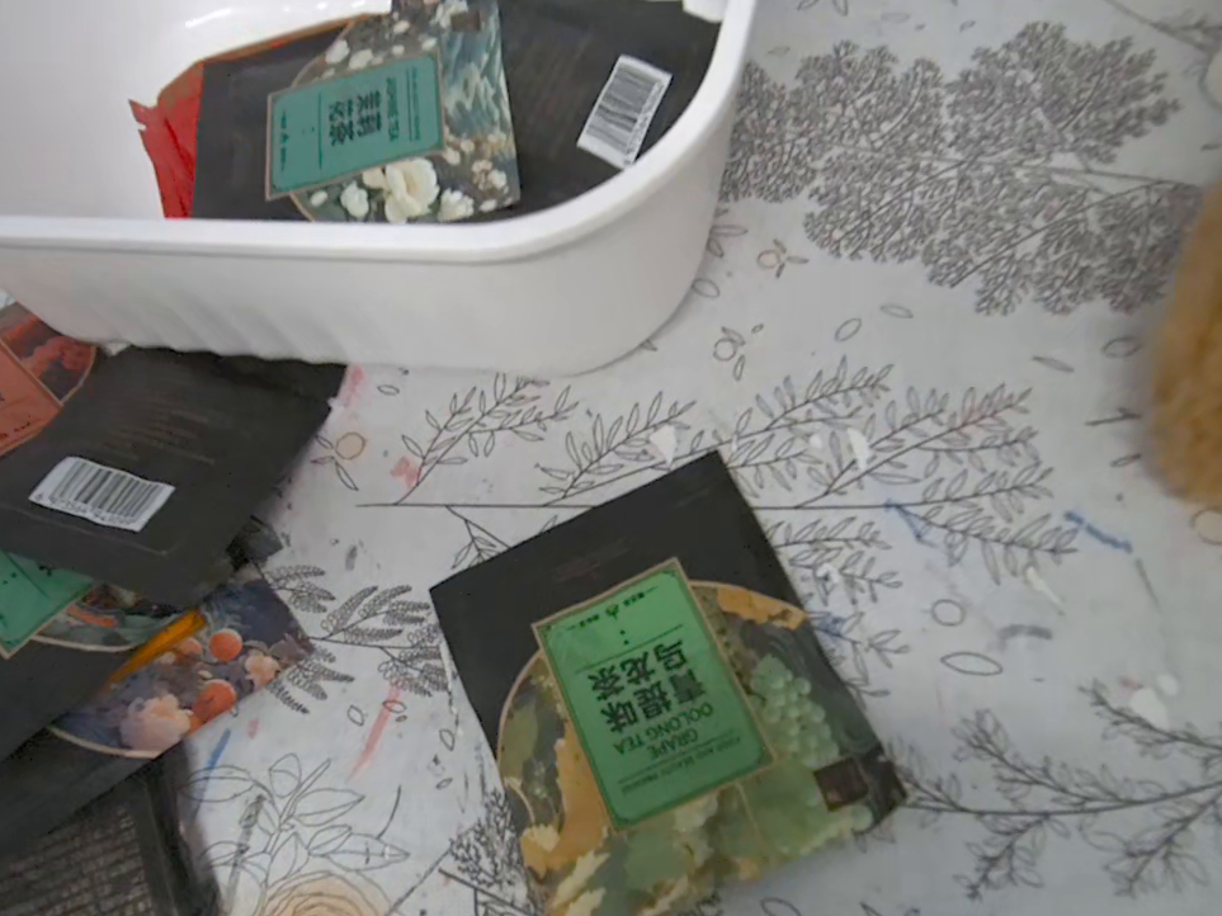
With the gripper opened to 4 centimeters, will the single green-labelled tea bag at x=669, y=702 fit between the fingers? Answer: No
